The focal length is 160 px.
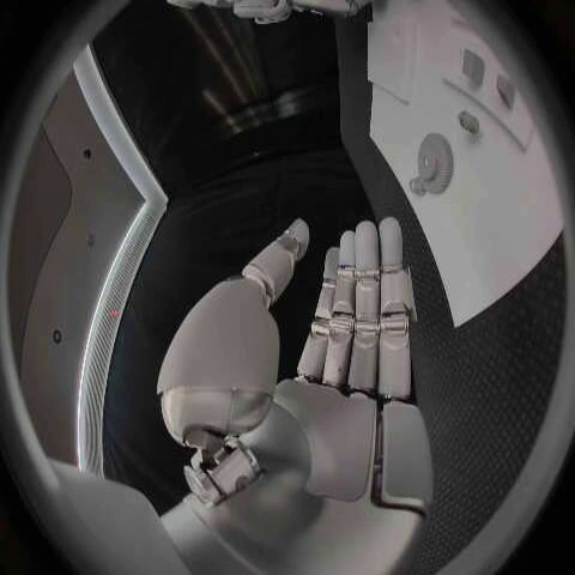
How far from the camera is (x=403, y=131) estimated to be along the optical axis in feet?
0.576
